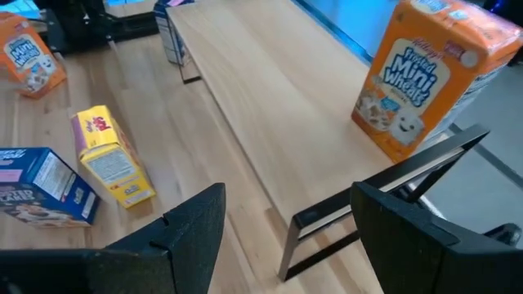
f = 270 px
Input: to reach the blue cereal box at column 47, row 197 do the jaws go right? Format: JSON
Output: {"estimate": false}
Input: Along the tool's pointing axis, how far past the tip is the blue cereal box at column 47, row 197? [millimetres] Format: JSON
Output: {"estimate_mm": 145}
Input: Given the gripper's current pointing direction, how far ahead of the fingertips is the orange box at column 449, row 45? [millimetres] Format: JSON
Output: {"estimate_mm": 85}
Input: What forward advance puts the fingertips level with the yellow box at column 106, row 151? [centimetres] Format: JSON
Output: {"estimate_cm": 16.2}
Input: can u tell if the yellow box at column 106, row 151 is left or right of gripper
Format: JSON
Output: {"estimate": "left"}
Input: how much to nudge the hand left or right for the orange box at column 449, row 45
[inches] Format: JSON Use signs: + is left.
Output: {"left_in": -4.2}
